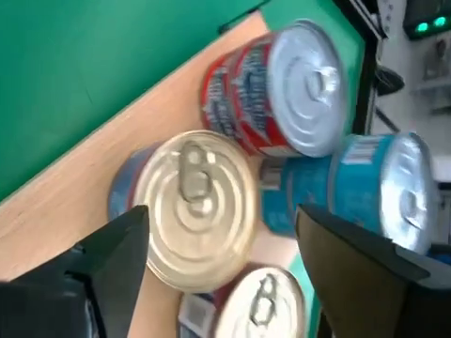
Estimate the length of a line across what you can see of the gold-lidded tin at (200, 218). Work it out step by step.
Actual size ≈ 9.0 cm
Edge pixels: (180, 133), (217, 288)
Size in the image = √((217 − 180)² + (288 − 133)²) = 159 px
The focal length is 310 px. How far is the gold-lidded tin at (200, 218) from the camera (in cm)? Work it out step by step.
Depth = focal length × actual size / size in the image = 310 × 9.0 / 159 = 17.5 cm
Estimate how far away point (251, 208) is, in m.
0.190
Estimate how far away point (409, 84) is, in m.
2.899
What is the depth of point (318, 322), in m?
0.376
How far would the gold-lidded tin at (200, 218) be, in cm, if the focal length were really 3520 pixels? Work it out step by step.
Depth = focal length × actual size / size in the image = 3520 × 9.0 / 159 = 199.2 cm
